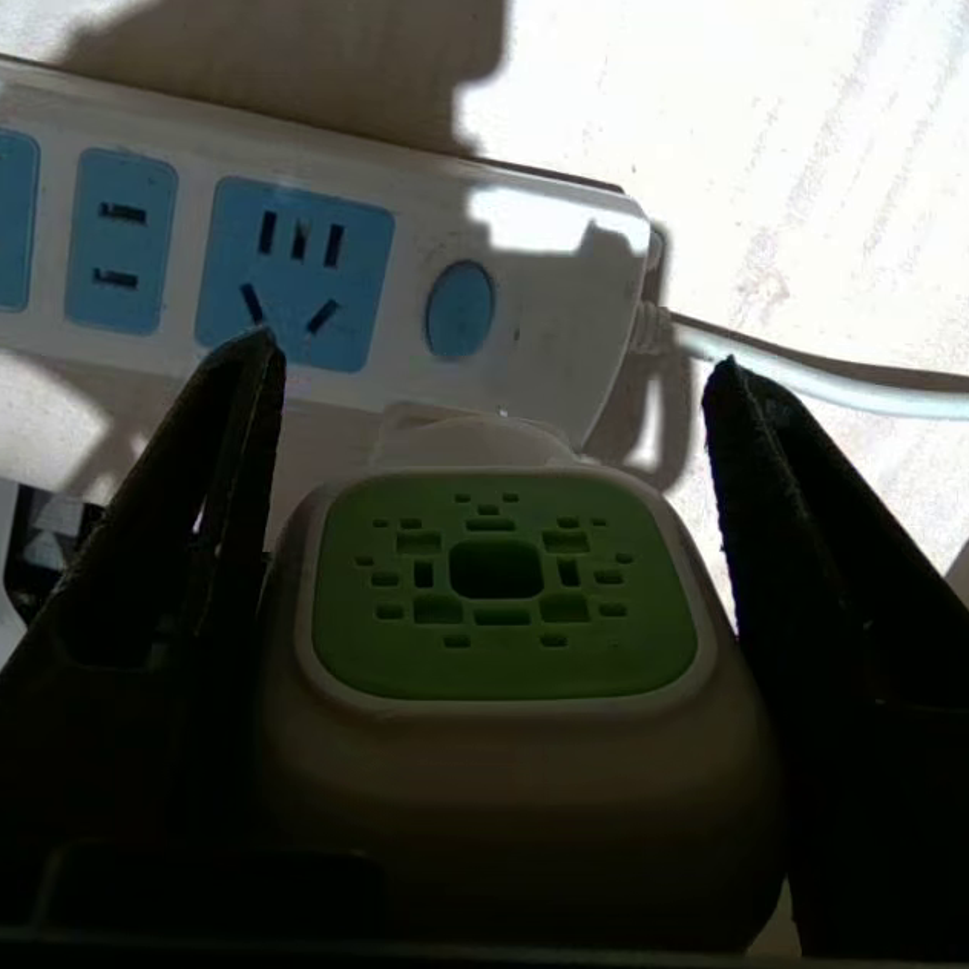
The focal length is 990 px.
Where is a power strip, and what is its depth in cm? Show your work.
Position in the image: (11, 204)
Edges: (163, 373), (221, 108)
Size in the image = sqrt((221 - 163)^2 + (373 - 108)^2) = 271 px
Real size ≈ 5.2 cm
Depth = focal length * real size / size in the image = 990 * 5.2 / 271 = 19.0 cm
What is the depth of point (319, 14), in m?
0.20
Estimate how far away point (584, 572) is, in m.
0.09
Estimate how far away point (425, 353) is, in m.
0.20
